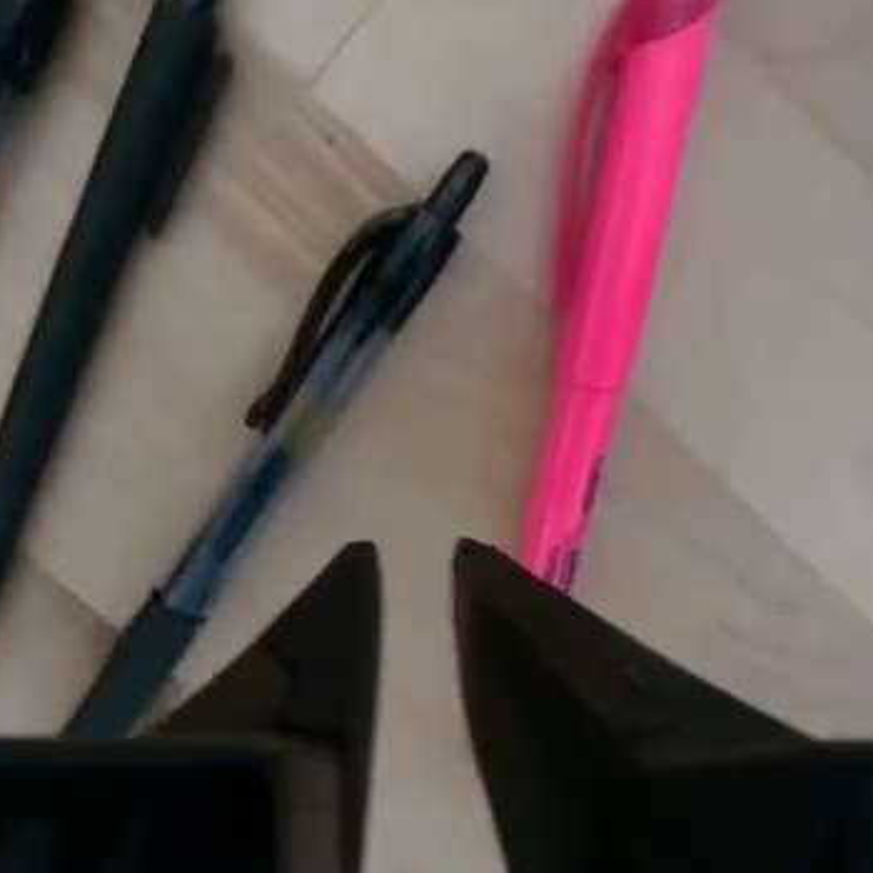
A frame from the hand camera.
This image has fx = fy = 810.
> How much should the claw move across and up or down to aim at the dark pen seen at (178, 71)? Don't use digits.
left: thirty-four millimetres, up: sixty-four millimetres
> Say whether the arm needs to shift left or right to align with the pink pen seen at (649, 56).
right
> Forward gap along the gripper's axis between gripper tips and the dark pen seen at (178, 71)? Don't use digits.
thirty-four millimetres
